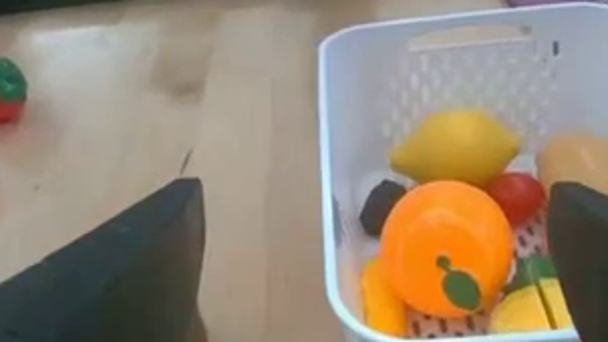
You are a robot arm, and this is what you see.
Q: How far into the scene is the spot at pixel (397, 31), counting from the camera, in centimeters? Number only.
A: 31.7
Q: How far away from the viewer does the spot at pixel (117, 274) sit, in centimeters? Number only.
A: 7.5
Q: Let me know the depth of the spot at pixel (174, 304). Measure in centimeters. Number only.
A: 9.2
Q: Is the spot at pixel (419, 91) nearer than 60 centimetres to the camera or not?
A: yes
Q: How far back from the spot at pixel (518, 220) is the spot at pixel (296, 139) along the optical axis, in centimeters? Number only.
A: 10.0
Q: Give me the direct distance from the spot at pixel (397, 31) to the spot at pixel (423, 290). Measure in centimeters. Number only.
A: 12.7
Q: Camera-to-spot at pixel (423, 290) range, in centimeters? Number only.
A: 26.4
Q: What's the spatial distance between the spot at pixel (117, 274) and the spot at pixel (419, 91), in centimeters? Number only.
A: 27.6
